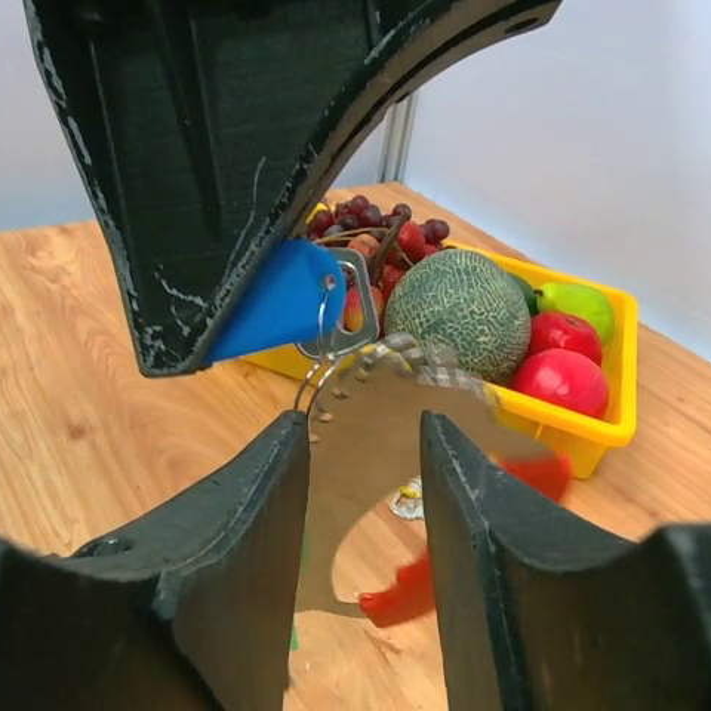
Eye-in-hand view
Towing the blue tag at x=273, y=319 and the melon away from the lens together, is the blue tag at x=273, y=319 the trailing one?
yes
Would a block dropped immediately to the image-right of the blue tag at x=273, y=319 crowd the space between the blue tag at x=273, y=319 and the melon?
yes
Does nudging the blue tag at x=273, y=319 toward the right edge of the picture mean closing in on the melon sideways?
yes
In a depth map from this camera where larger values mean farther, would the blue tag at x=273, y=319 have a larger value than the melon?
no
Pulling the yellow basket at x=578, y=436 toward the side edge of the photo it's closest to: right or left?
right
